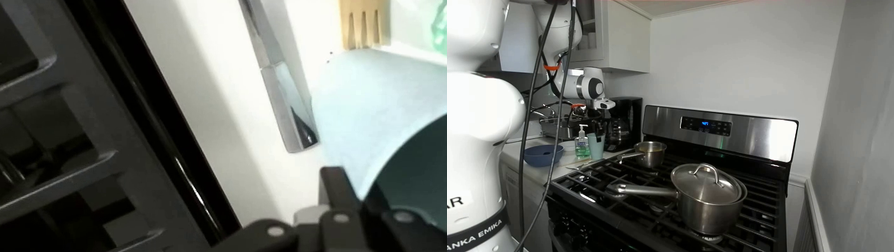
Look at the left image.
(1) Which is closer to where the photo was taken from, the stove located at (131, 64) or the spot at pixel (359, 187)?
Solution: the spot at pixel (359, 187)
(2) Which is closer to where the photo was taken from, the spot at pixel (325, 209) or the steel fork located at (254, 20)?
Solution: the spot at pixel (325, 209)
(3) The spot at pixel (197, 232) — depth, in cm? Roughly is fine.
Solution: about 26 cm
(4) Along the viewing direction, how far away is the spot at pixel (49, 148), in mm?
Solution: about 277 mm
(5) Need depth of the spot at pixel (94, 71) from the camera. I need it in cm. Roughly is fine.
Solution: about 22 cm
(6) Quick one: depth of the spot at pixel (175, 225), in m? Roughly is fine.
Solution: about 0.25 m
